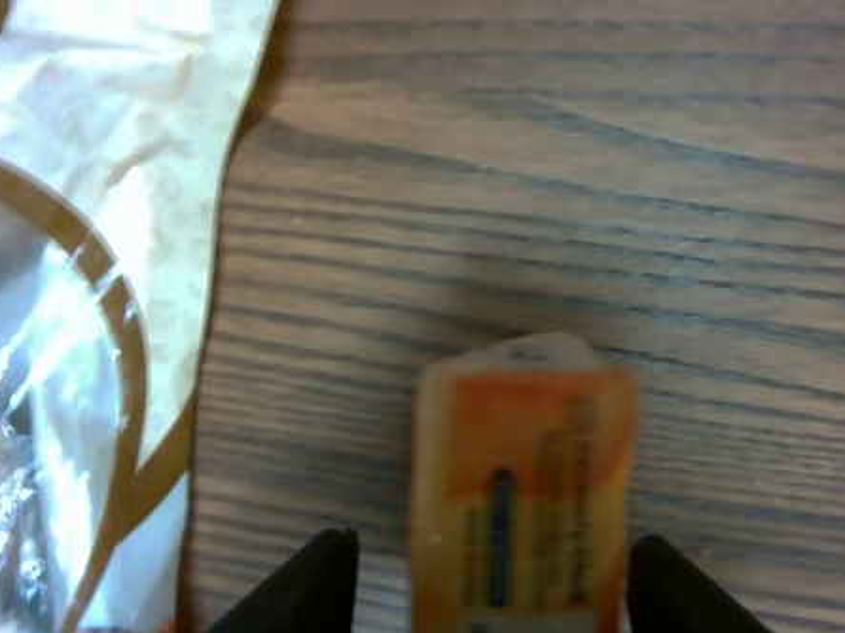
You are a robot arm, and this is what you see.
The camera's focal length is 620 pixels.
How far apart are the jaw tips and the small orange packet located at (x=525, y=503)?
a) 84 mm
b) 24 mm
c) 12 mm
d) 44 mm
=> b
